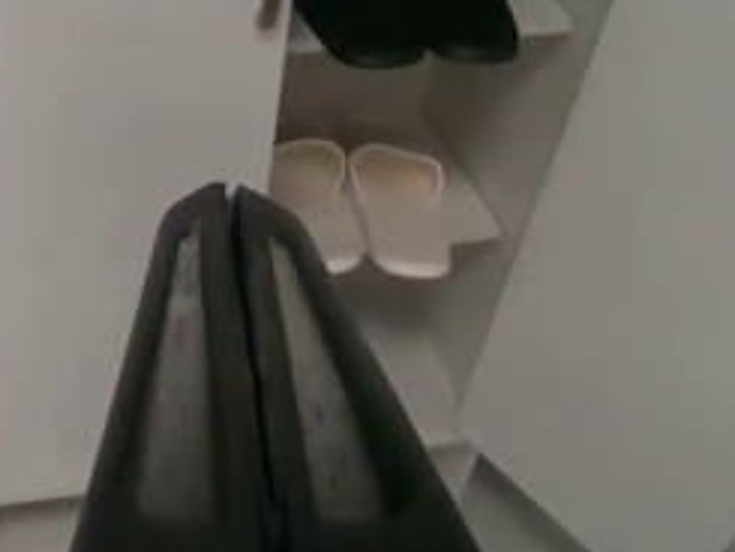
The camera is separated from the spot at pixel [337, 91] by 42.1 inches.
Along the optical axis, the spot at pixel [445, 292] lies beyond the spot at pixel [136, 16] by 20.4 inches.
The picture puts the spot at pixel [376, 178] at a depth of 38.5 inches.
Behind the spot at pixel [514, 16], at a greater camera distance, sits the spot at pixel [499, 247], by 6.0 inches.
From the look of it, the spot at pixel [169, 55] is 25.1 inches from the camera.
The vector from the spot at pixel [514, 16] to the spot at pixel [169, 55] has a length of 12.8 inches.
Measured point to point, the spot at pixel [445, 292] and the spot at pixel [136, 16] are 23.4 inches apart.
